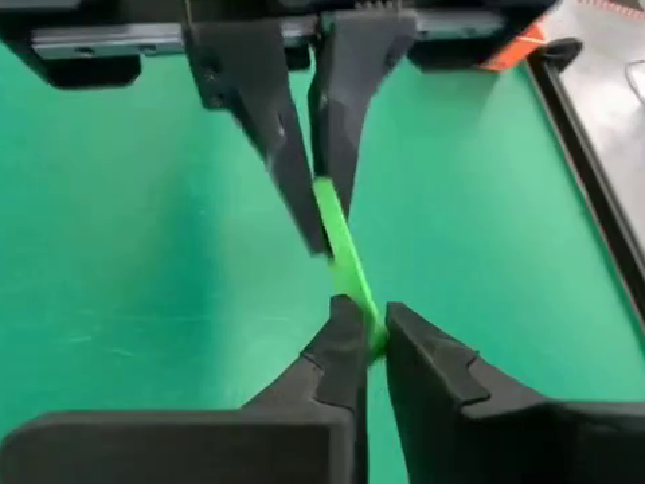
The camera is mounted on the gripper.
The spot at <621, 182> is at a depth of 80.2 inches.
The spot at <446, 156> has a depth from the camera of 16.5 inches.
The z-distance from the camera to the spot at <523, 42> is 18.3 inches.
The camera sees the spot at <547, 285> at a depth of 15.3 inches.
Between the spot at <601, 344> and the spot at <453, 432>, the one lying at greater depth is the spot at <601, 344>.
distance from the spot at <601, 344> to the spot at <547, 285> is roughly 2.7 inches
